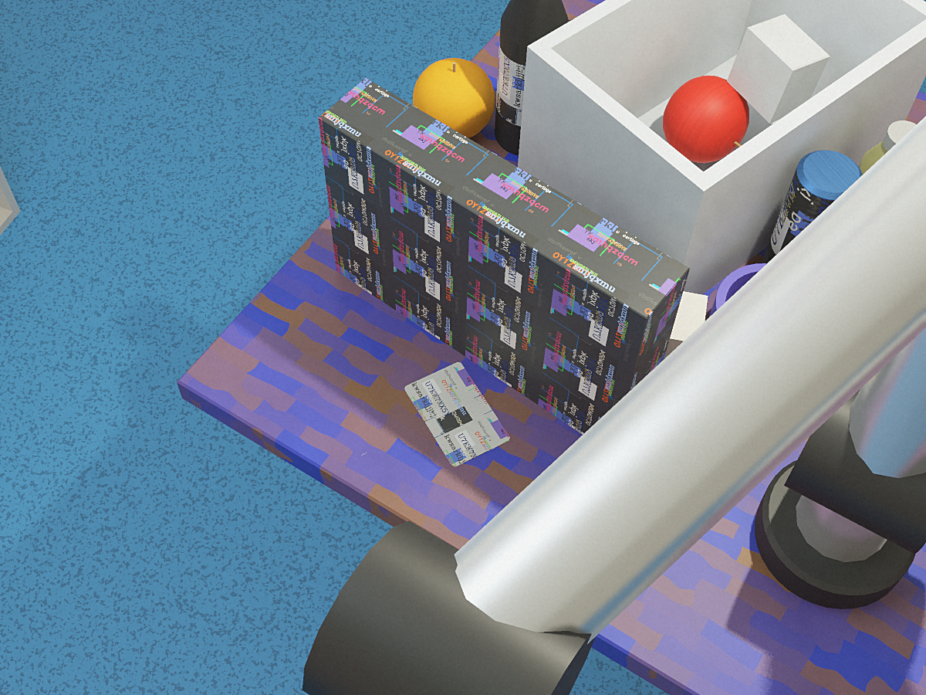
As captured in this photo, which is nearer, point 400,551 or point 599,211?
point 400,551

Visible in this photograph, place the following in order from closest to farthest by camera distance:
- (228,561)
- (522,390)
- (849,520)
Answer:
(849,520) → (522,390) → (228,561)

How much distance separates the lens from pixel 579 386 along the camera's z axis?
935 millimetres

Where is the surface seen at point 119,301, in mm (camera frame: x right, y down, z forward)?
(-609, -81, 2141)

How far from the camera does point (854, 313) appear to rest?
505mm

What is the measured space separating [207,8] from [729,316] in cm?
225.4

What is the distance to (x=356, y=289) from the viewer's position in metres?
1.062

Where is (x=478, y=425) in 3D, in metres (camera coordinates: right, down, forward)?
(0.013, 0.064, 0.988)

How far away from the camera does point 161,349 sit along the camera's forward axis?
208.7cm

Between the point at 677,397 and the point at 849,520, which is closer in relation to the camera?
the point at 677,397

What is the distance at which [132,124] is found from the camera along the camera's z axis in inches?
93.47

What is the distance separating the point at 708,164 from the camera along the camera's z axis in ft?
3.760

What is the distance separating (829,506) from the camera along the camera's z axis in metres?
0.829

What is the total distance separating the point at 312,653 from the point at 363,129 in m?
0.494

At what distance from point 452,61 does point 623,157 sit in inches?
9.30

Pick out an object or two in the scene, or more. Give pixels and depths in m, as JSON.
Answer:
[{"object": "card", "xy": [457, 414], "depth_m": 0.994}]

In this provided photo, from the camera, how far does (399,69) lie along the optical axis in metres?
2.471

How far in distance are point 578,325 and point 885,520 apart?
247 mm
